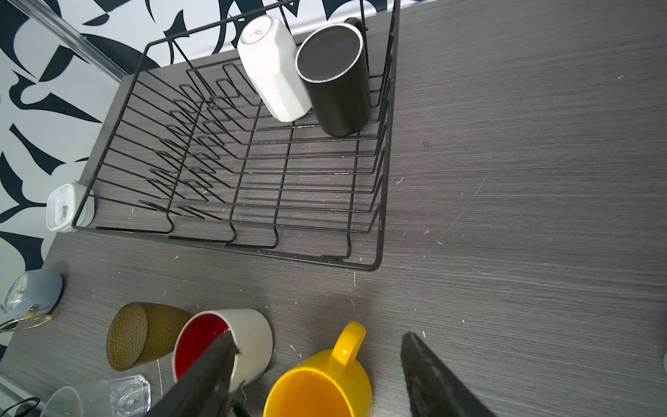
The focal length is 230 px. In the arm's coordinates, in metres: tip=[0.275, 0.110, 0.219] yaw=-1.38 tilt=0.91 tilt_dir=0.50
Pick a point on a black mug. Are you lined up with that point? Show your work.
Black mug: at (330, 61)
Going straight down, the gripper lands at: (381, 321)
Gap right in the picture ≈ -0.012 m
Gap up in the picture ≈ 0.255 m
Picture right, in the arm's axes = (cos(yaw), sin(yaw)) = (cos(-1.38), sin(-1.38)) = (0.190, -0.982)
Picture up, in the arm's axes = (-sin(yaw), cos(yaw)) = (0.982, 0.190)
Move = gap right × picture right + gap up × picture up = -0.012 × (0.190, -0.982) + 0.255 × (0.982, 0.190) = (0.248, 0.060) m
New position = tip + move = (0.275, 0.110) + (0.248, 0.060) = (0.523, 0.170) m
Length of the move = √(0.248² + 0.060²) = 0.255 m
Lined up (within 0.02 m)? 0.255 ≥ 0.02, so no
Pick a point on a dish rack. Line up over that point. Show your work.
Dish rack: at (276, 168)
Going straight down, the gripper lands at: (381, 321)
Gap right in the picture ≈ -0.146 m
Gap up in the picture ≈ 0.220 m
Picture right, in the arm's axes = (cos(yaw), sin(yaw)) = (cos(-1.38), sin(-1.38)) = (0.190, -0.982)
Picture up, in the arm's axes = (-sin(yaw), cos(yaw)) = (0.982, 0.190)
Move = gap right × picture right + gap up × picture up = -0.146 × (0.190, -0.982) + 0.220 × (0.982, 0.190) = (0.188, 0.185) m
New position = tip + move = (0.275, 0.110) + (0.188, 0.185) = (0.463, 0.295) m
Length of the move = √(0.188² + 0.185²) = 0.264 m
Lined up to begin with (within 0.02 m)? 0.264 ≥ 0.02, so no
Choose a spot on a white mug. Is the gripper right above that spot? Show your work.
White mug: at (246, 323)
Going straight down, the gripper lands at: (381, 321)
Gap right in the picture ≈ -0.149 m
Gap up in the picture ≈ 0.000 m
Picture right, in the arm's axes = (cos(yaw), sin(yaw)) = (cos(-1.38), sin(-1.38)) = (0.190, -0.982)
Picture up, in the arm's axes = (-sin(yaw), cos(yaw)) = (0.982, 0.190)
Move = gap right × picture right + gap up × picture up = -0.149 × (0.190, -0.982) + 0.000 × (0.982, 0.190) = (-0.028, 0.146) m
New position = tip + move = (0.275, 0.110) + (-0.028, 0.146) = (0.247, 0.256) m
Length of the move = √((-0.028)² + 0.146²) = 0.149 m
Lined up (within 0.02 m)? 0.149 ≥ 0.02, so no
